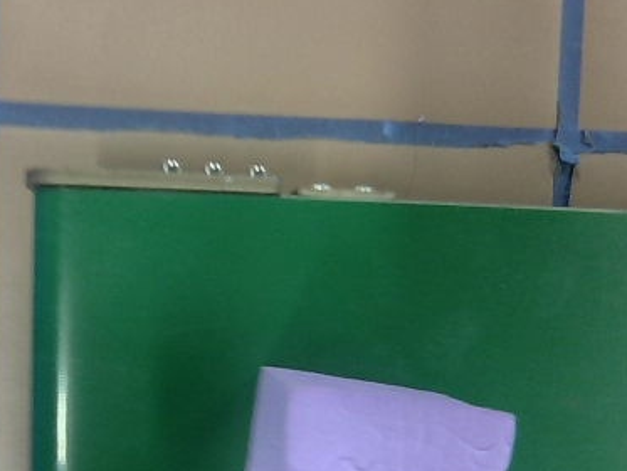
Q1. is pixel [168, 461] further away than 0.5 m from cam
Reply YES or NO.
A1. NO

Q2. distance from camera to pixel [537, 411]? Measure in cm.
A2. 26.3

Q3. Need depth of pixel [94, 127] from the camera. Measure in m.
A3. 0.311

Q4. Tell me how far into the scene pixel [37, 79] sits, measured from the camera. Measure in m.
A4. 0.308

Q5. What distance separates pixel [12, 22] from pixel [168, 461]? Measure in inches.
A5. 7.3

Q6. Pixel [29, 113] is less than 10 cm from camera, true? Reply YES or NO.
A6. NO

